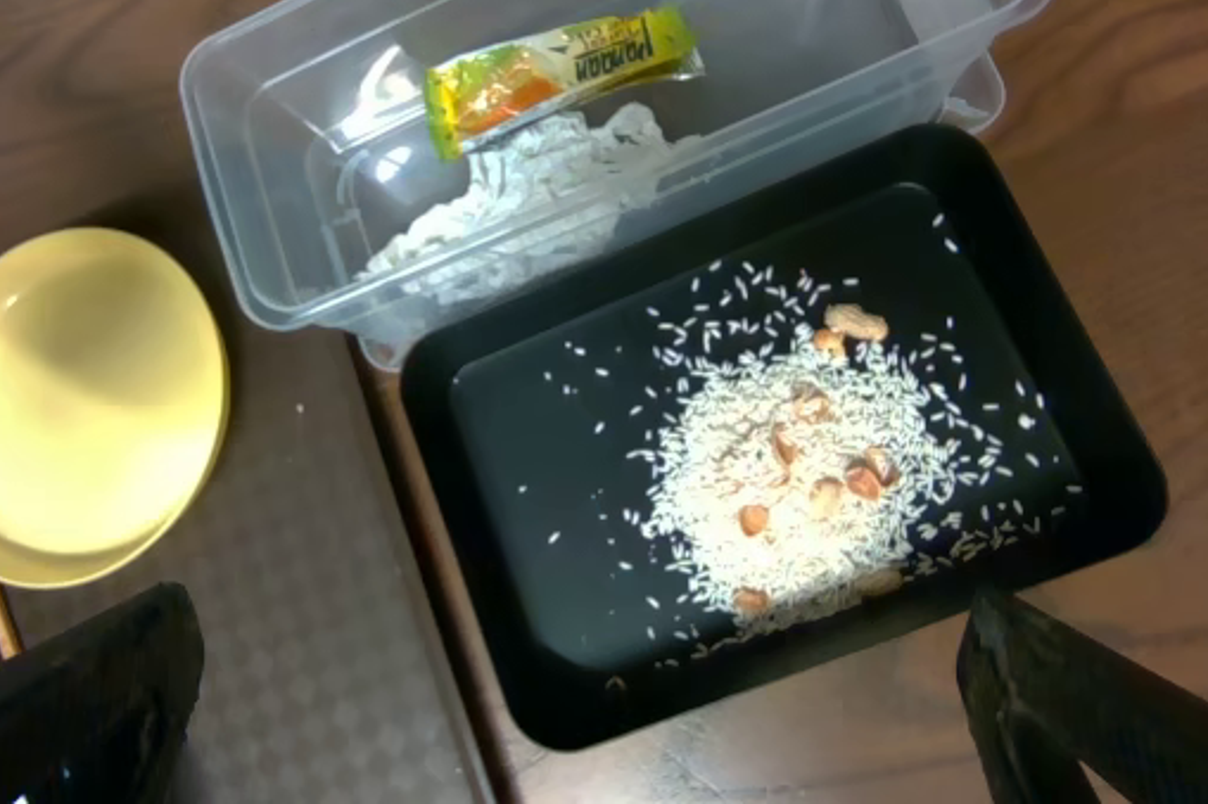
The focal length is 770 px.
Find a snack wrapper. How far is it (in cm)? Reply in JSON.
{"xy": [506, 84], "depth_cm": 36.8}
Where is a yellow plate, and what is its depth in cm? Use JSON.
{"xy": [67, 409], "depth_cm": 41.0}
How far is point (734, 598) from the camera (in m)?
0.339
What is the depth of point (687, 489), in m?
0.350
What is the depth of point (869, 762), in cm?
32.4
